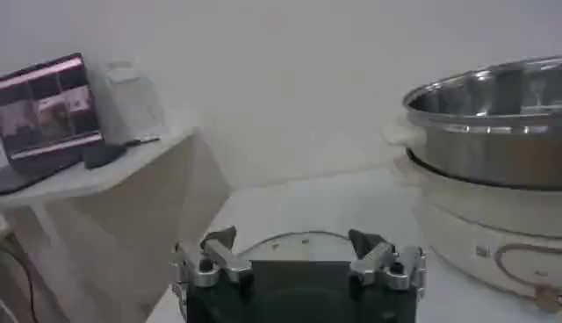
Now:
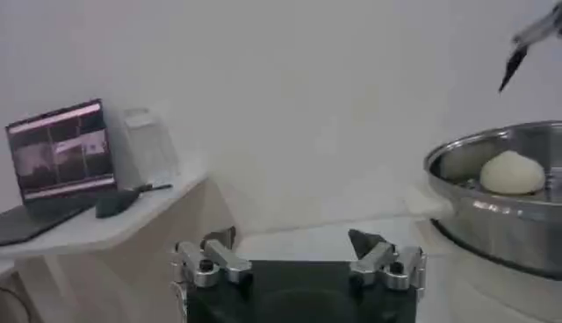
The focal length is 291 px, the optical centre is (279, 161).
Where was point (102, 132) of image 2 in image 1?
[85, 88]
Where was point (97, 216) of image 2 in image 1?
[86, 167]
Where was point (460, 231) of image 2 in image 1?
[433, 157]
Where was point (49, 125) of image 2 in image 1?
[29, 81]
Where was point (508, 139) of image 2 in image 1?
[485, 81]
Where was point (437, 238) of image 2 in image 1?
[413, 169]
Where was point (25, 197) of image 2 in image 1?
[10, 157]
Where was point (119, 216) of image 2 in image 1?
[108, 166]
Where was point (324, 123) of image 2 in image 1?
[310, 75]
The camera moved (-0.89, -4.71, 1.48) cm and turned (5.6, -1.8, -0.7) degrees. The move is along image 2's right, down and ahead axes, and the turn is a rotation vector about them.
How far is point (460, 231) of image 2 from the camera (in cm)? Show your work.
Same point in image 1: (433, 157)
Lens distortion: small
With the camera's turn undone = (433, 157) rotated by (-5.6, 1.8, 0.7) degrees = (445, 188)
Disparity in y = 188 - 231 = -43 px
Pixels from centre = 188 - 161 = 27 px
Depth = (focal length * move down - pixels from centre * move ahead) / disparity = (291 * (-4.71) - 27 * 1.48) / (-43) = (-1370.61 - 39.96) / (-43) = -1410.57 / (-43) = 32.8 cm
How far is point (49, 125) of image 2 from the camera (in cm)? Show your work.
Same point in image 1: (29, 81)
Lens distortion: small
With the camera's turn undone = (29, 81) rotated by (-5.6, 1.8, 0.7) degrees = (50, 110)
Disparity in y = 110 - 125 = -15 px
Pixels from centre = 110 - 161 = -51 px
Depth = (focal length * move down - pixels from centre * move ahead) / disparity = (291 * (-4.71) - (-51) * 1.48) / (-15) = (-1370.61 - (-75.48)) / (-15) = -1295.13 / (-15) = 86.3 cm
